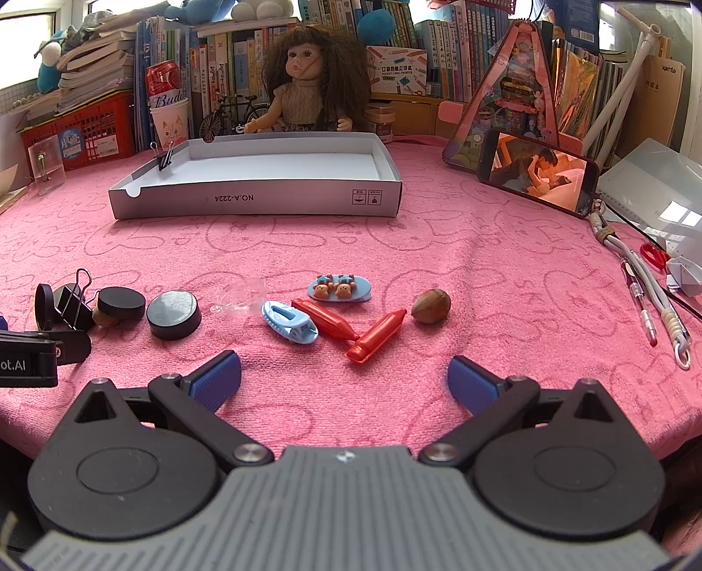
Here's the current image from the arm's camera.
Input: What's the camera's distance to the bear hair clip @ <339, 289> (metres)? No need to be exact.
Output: Looks like 0.19 m.
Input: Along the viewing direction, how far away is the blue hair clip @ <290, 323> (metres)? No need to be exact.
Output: 0.17 m, roughly.
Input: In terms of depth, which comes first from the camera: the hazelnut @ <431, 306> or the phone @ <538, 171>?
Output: the hazelnut
